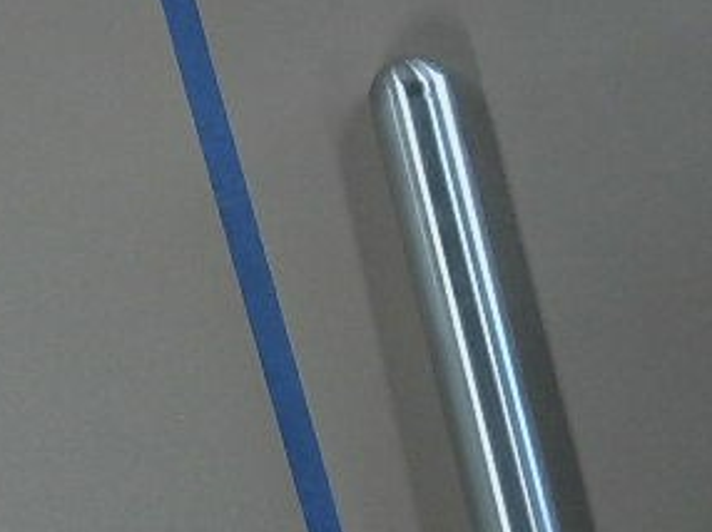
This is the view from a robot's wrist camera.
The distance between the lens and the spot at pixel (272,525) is 35.1 cm.
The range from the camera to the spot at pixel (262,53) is 33.7 cm.
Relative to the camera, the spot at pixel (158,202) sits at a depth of 33.9 cm.
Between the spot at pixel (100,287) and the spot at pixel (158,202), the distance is 3.0 cm.
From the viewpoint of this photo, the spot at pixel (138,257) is 34.0 cm away.
